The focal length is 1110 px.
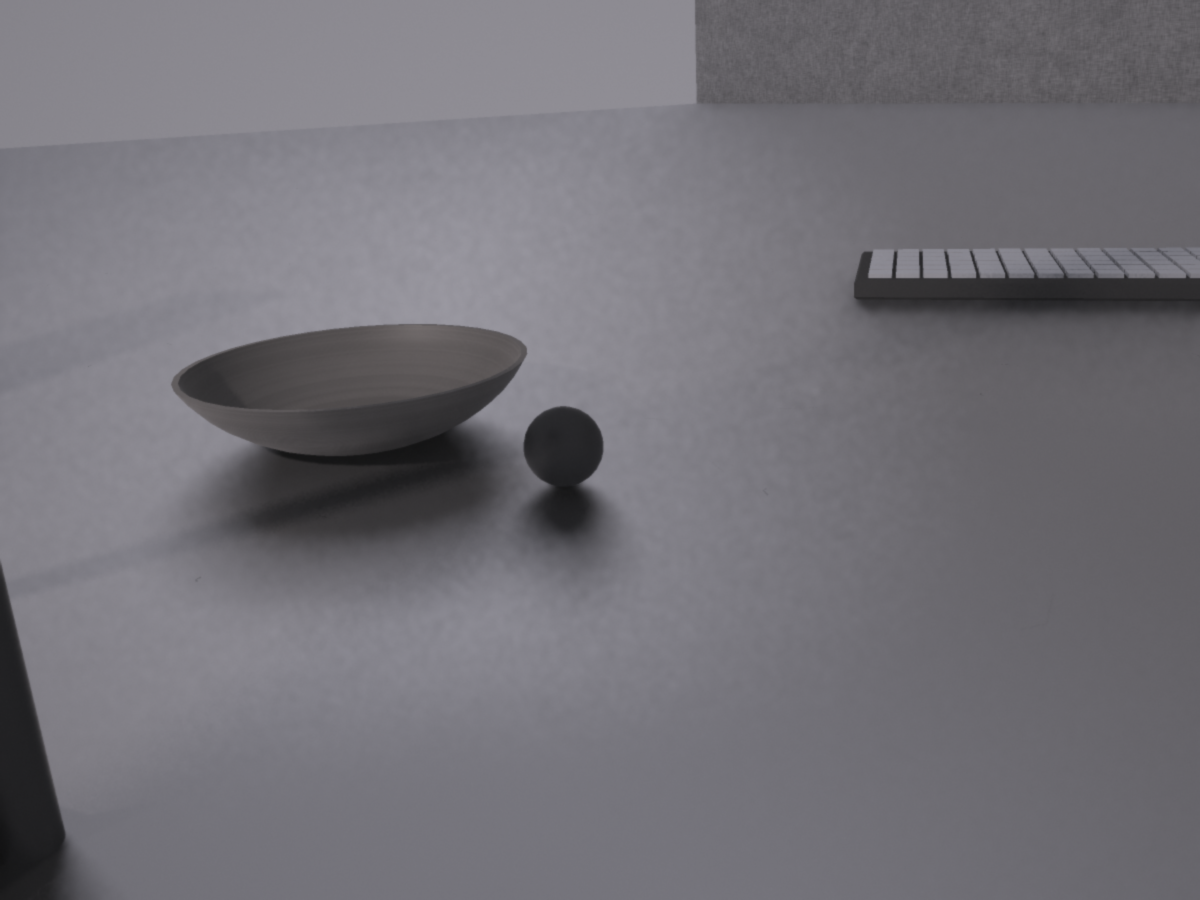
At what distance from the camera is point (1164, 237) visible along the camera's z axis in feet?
3.25

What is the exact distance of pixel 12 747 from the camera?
241mm

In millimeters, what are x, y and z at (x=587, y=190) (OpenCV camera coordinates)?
(-18, -379, 1627)

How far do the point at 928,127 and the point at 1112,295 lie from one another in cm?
212.3

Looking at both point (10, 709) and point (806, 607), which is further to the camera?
point (806, 607)

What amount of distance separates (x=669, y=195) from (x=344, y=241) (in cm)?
49.0

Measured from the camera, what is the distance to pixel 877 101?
436.8cm

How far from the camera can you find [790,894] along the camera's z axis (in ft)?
0.75

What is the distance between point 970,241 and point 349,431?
2.393ft

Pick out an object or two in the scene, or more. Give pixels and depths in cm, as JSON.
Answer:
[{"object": "ball", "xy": [563, 446], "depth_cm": 44.2}]

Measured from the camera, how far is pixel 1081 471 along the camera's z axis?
450mm

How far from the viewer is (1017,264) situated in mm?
803

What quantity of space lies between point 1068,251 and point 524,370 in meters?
0.46

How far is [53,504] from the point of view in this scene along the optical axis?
46.9 centimetres

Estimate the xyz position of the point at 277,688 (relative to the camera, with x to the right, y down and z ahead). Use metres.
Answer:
(-0.092, 0.068, 0.316)

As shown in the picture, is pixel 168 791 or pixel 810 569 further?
pixel 810 569

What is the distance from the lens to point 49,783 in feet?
0.82

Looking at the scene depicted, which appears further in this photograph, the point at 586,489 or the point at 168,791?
the point at 586,489
